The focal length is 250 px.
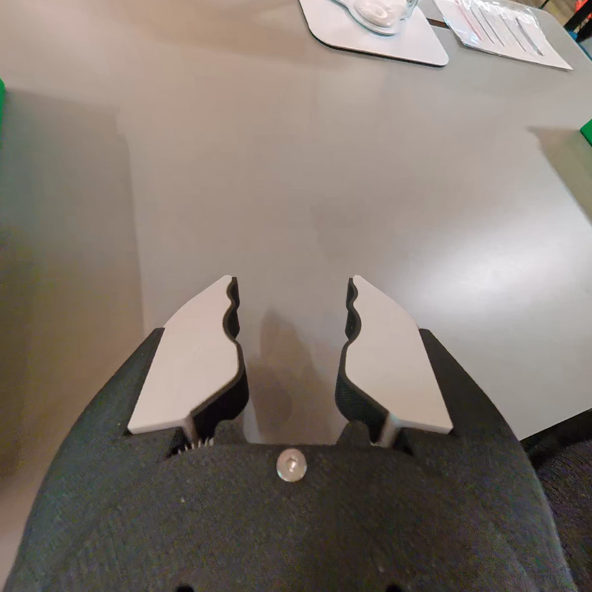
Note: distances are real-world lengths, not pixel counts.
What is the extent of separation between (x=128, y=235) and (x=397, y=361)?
19.0cm

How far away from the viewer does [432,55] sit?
0.370 meters

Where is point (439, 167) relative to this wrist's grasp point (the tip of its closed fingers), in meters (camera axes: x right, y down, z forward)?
(0.169, -0.140, 0.145)

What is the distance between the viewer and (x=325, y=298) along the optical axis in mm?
196

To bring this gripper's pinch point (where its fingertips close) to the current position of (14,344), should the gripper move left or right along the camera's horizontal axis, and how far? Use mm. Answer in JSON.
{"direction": "left", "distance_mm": 156}

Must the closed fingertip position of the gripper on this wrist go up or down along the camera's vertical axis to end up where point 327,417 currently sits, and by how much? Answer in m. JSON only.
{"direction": "down", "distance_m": 0.091}

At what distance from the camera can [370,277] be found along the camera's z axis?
8.42 inches

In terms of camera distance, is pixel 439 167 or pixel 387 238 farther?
pixel 439 167

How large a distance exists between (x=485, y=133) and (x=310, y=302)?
367 millimetres

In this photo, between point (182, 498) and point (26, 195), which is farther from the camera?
point (26, 195)

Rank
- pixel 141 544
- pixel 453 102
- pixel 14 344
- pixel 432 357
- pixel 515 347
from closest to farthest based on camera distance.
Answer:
pixel 141 544
pixel 432 357
pixel 14 344
pixel 515 347
pixel 453 102

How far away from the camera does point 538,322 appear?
24.2cm

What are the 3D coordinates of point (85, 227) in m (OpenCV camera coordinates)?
(-0.144, -0.047, 0.170)

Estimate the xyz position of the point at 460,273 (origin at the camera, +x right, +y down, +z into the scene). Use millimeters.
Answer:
(159, -22, 240)

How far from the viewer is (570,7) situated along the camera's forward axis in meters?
3.079

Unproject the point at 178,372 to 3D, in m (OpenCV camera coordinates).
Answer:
(-0.035, 0.023, 0.074)

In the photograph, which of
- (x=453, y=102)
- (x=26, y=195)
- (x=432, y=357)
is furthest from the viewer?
(x=453, y=102)

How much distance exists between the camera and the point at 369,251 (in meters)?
0.223

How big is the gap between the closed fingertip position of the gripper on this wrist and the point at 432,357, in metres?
0.084

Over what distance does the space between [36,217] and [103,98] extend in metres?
0.123

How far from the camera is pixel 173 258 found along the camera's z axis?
178 mm

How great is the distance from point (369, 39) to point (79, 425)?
0.502 m

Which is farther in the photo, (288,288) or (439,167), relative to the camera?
(439,167)

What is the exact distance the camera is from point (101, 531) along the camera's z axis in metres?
0.042

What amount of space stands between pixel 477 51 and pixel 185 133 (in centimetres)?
53.2

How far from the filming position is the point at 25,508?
0.119 meters

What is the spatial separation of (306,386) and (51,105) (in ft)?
0.958
